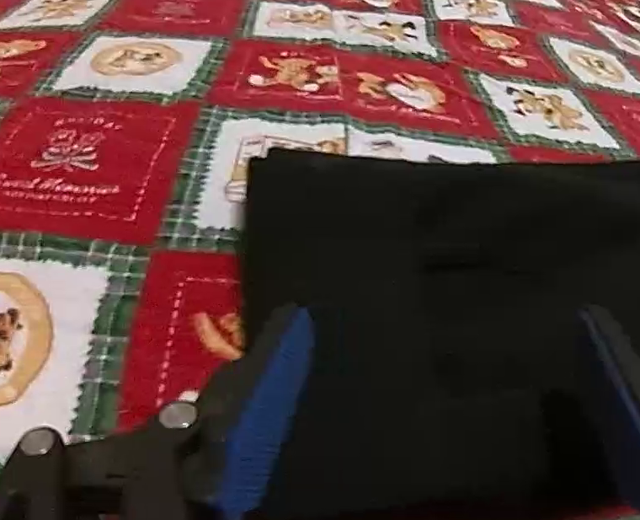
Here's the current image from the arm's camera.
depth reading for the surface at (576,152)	25.4 centimeters
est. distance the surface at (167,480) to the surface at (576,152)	26.3 centimeters
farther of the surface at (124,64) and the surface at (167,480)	The surface at (124,64)
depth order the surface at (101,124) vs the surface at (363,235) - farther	The surface at (101,124)
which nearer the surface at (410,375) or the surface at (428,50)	The surface at (410,375)
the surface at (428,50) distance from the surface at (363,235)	22.2 centimeters
